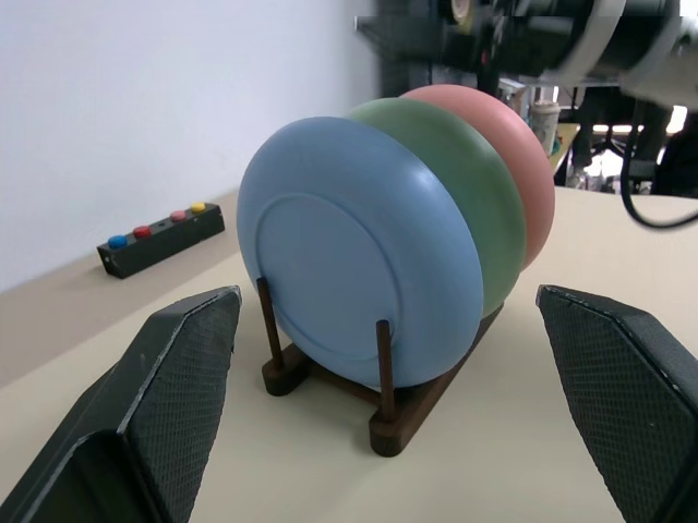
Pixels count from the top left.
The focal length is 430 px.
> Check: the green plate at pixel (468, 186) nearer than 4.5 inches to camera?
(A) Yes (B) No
(B)
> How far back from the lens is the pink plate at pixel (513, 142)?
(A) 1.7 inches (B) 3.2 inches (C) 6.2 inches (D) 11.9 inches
(D)
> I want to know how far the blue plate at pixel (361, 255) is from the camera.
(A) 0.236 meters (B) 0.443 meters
(A)
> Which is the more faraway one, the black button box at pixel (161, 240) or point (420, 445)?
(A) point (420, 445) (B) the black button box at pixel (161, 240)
(B)
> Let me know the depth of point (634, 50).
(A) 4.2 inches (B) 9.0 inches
(B)
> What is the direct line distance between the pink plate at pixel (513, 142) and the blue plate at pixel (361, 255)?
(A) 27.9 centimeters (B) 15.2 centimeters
(B)
